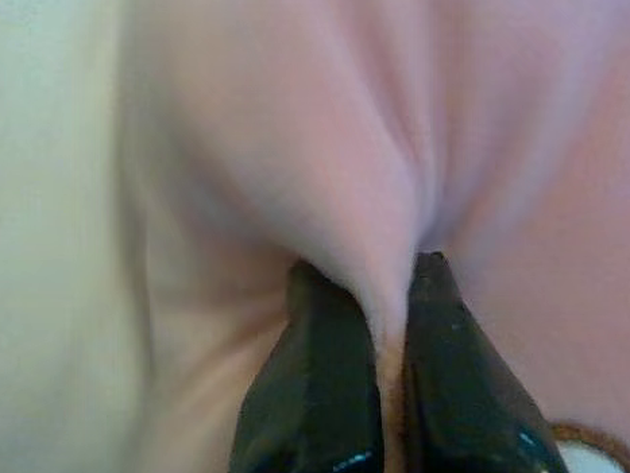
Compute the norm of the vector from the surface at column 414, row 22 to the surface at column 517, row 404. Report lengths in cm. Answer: 5.7
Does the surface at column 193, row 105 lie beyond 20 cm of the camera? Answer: nope
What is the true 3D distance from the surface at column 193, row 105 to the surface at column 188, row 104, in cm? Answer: 0.2
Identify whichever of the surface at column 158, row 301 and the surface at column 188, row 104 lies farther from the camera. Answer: surface at column 158, row 301
